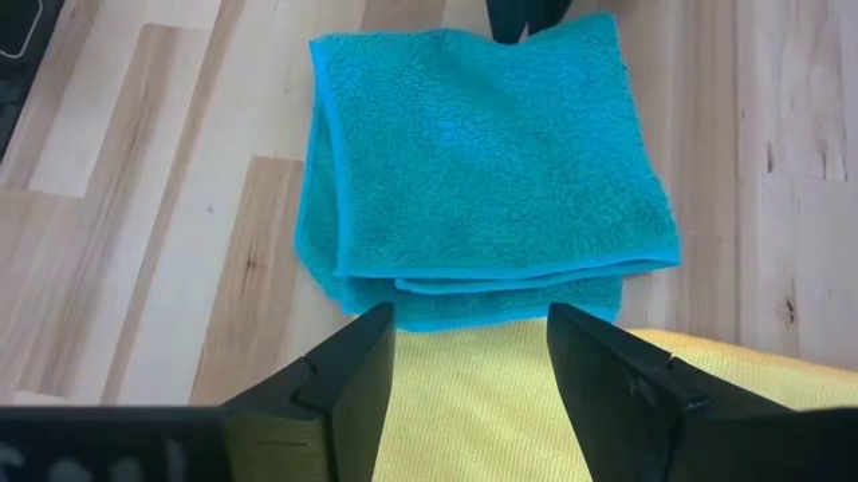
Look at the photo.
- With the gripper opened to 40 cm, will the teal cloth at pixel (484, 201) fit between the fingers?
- Yes.
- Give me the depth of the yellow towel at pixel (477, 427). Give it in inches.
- 7.8 in.
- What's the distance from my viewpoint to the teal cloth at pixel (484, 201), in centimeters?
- 20.2 cm.
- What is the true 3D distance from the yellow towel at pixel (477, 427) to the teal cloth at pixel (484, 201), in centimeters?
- 10.4 cm.
